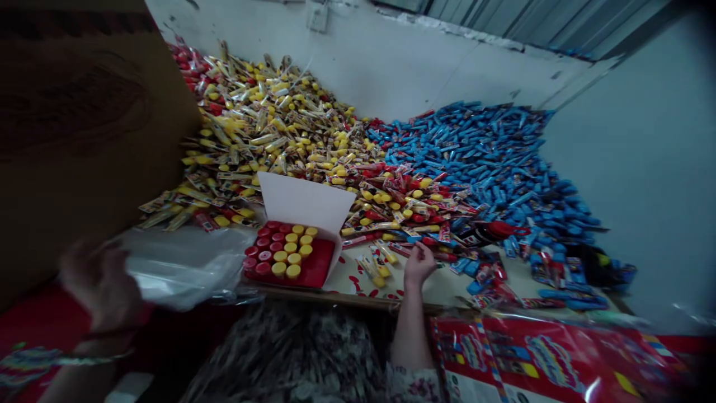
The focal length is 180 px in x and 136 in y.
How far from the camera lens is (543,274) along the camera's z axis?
1.911 feet

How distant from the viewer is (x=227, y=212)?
51.1 centimetres

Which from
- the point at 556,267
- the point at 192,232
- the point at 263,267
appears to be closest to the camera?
the point at 263,267

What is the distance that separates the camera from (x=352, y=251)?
0.51 meters

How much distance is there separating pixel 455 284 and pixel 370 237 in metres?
0.28

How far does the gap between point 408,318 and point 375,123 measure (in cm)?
119.2

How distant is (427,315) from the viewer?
1.301 ft

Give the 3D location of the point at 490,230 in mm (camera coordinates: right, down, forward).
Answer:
(390, 108, 484)

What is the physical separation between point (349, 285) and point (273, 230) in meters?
0.26

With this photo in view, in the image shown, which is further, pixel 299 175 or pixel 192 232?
pixel 299 175

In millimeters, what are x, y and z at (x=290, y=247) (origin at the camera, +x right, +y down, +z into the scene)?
(-132, 136, 387)

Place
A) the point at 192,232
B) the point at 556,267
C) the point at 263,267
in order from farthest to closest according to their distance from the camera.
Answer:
the point at 556,267 → the point at 192,232 → the point at 263,267

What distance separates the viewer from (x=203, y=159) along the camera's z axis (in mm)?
523

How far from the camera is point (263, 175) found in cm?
29.8

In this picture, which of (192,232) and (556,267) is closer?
(192,232)

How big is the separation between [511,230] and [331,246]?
49.0 cm

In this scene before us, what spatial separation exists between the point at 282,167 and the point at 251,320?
1.829 feet

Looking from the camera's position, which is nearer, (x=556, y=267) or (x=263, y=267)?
(x=263, y=267)

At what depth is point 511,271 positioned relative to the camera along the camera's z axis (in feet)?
1.94

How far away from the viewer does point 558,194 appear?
0.76m

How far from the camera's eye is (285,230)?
1.355ft

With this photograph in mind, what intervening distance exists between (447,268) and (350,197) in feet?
1.52

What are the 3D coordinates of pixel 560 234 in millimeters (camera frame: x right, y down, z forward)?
(808, 167, 668)
